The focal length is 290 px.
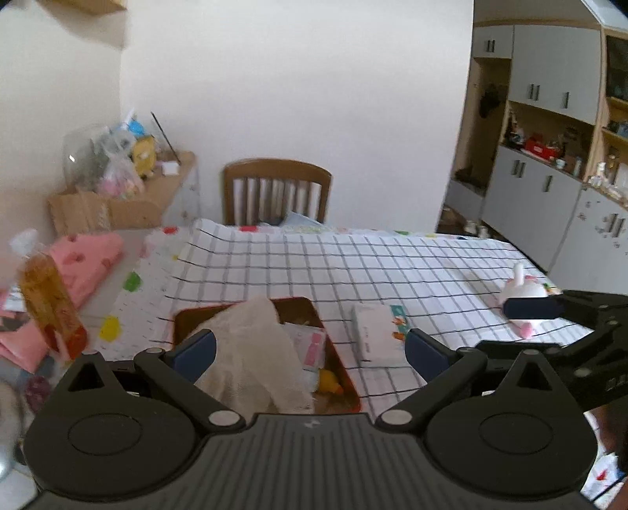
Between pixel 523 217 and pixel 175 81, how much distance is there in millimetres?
2670

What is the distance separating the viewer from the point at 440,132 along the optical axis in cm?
129.0

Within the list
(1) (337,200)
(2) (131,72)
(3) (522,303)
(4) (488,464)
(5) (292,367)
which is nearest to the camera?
(4) (488,464)

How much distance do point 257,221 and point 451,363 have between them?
1.26 m

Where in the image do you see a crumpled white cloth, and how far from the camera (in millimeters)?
(251,345), 257 millimeters

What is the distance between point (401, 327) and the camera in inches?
16.24

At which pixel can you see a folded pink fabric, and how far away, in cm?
(90,258), 46.7 cm

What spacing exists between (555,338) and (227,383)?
596mm

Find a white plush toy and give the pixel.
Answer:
[522, 292]

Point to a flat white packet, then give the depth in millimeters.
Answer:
(373,334), 397 millimeters

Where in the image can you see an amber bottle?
(47, 302)

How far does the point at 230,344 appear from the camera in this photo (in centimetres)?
25.9

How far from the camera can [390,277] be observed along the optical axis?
561mm

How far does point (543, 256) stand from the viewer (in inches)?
73.37

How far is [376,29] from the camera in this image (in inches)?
38.12

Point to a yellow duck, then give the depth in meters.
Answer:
(329, 383), 0.307 meters

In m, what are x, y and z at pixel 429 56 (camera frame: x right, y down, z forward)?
(0.563, -0.975, 1.062)

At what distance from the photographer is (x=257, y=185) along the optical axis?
1.23m

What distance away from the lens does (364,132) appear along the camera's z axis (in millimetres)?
1233

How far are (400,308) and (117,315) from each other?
1.495 ft

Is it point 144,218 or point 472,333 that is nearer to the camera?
point 472,333

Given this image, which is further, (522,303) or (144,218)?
(144,218)

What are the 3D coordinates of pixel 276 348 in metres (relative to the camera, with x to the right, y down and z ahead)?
(-0.032, 0.080, 0.262)
